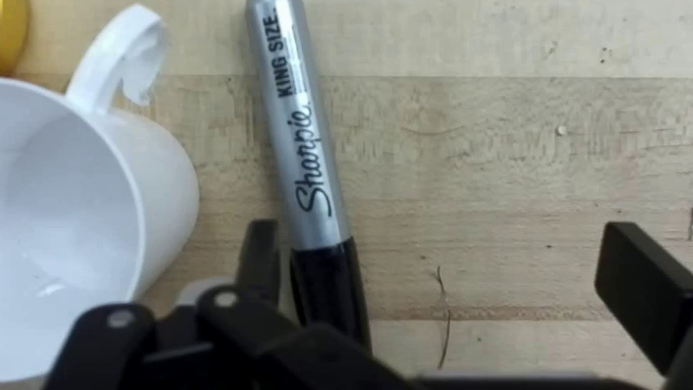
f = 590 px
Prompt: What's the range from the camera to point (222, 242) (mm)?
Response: 223 mm

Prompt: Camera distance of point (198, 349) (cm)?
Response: 11.1 cm

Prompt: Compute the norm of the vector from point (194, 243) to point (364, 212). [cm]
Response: 6.5 cm

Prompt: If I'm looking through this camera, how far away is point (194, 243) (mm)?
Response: 222 mm

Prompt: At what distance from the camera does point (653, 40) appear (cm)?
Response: 22.2 cm

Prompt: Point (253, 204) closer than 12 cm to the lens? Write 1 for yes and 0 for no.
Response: 0

